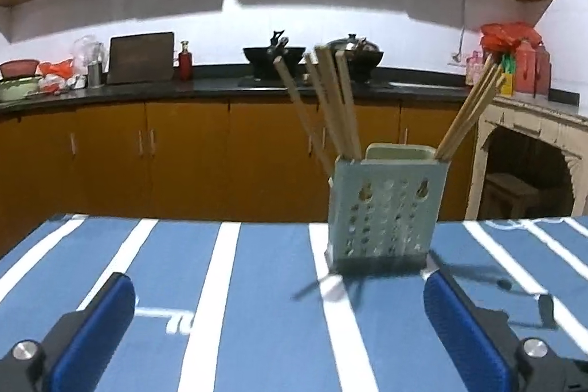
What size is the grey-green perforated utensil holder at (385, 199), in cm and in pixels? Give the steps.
True span ≈ 16.0 cm
Edge pixels: (384, 274), (391, 144)
Span in the image = sqrt((391 - 384)^2 + (274 - 144)^2) = 130 px
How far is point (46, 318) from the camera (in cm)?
28.7
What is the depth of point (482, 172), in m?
1.476
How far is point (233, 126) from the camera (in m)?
1.508
